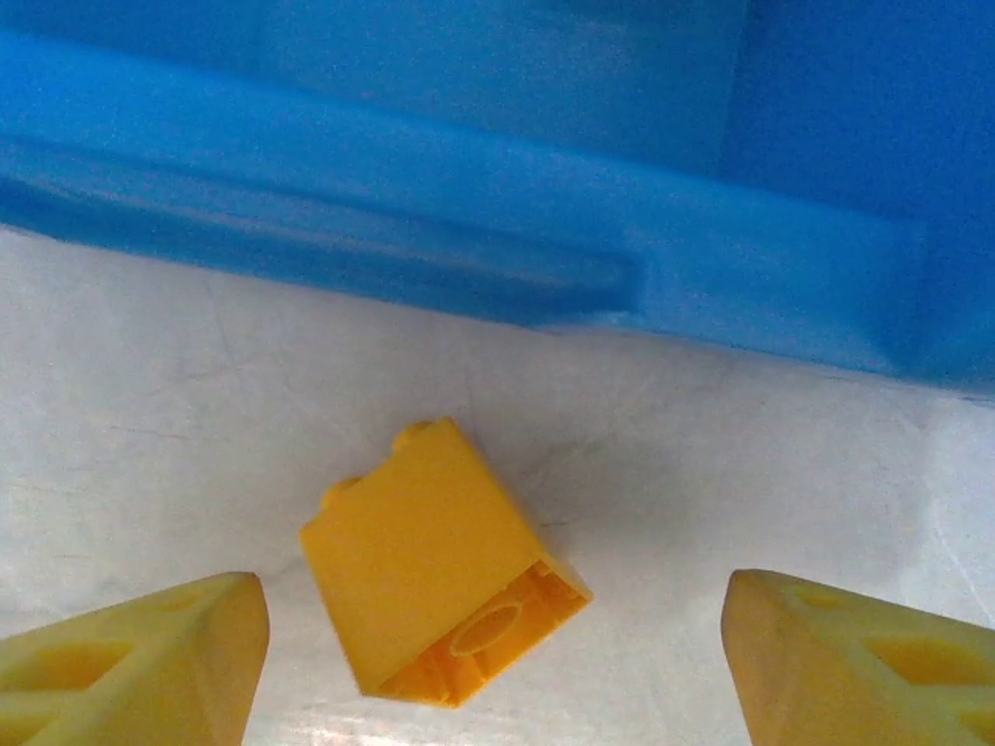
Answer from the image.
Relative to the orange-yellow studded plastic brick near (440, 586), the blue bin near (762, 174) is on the right in the image.
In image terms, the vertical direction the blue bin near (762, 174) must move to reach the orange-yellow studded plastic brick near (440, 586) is down.
